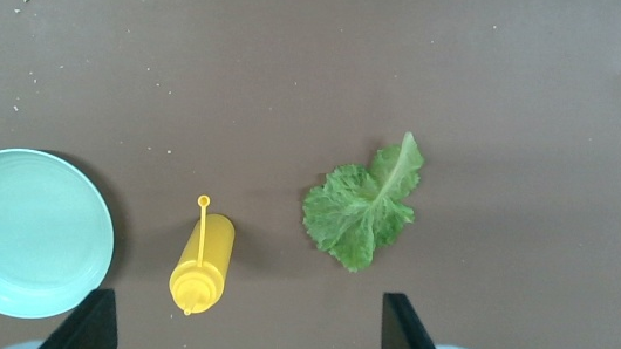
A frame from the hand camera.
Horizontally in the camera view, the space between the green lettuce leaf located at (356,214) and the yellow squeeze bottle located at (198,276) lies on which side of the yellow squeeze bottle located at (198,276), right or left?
right
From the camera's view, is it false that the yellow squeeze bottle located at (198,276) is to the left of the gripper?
no
